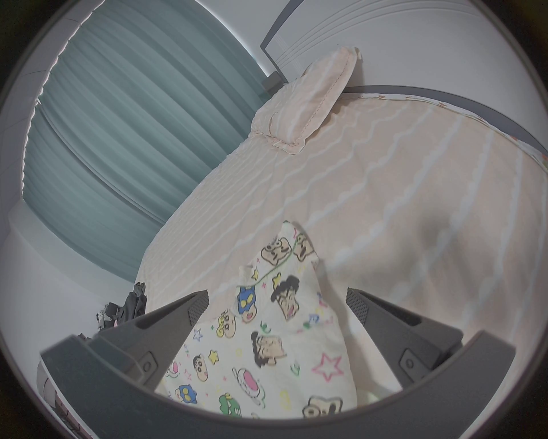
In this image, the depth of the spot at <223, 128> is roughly 111.3 cm.
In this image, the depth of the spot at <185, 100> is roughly 86.5 cm.
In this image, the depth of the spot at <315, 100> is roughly 37.0 cm.
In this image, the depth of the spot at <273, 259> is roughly 23.2 cm.
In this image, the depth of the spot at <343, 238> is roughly 19.3 cm.
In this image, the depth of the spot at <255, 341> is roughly 16.8 cm.
